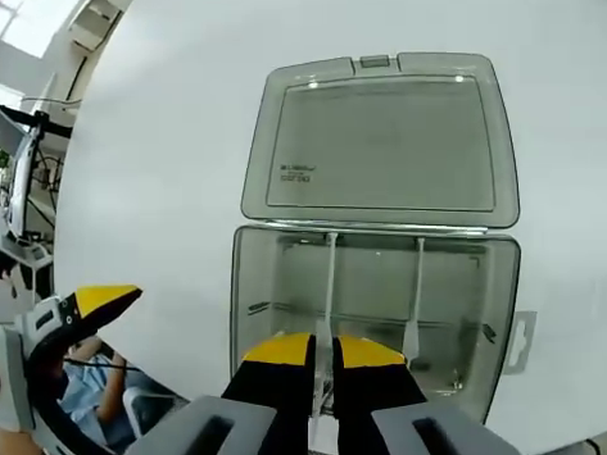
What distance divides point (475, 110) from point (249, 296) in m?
0.187

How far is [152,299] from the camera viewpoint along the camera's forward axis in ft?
0.847

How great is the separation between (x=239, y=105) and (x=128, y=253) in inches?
8.55

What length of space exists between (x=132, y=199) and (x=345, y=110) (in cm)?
27.1

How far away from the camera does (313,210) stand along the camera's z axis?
15.9 cm

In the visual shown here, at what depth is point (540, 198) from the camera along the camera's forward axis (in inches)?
5.06

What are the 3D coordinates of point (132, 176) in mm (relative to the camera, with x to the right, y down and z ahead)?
(-218, -62, 292)

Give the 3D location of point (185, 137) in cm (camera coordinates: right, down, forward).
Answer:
(-12.5, -9.2, 25.5)

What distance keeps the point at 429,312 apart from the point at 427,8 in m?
0.253

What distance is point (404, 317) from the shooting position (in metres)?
0.160

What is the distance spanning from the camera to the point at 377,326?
0.167 metres

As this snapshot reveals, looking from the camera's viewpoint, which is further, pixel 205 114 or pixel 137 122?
pixel 137 122

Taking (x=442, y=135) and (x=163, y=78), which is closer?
(x=442, y=135)

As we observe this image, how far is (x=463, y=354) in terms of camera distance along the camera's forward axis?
0.465 feet

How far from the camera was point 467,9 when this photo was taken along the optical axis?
0.488ft

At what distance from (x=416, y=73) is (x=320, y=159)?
88 millimetres

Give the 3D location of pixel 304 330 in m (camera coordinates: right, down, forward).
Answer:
(0.000, 0.074, 0.186)

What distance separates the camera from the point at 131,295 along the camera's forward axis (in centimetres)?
13.7

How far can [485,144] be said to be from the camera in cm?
12.6

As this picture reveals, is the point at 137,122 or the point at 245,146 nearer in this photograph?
the point at 245,146

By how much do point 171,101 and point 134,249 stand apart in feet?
0.592

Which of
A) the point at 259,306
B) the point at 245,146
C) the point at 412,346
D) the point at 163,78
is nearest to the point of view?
the point at 412,346

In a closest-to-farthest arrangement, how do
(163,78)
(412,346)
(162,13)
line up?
(412,346)
(163,78)
(162,13)
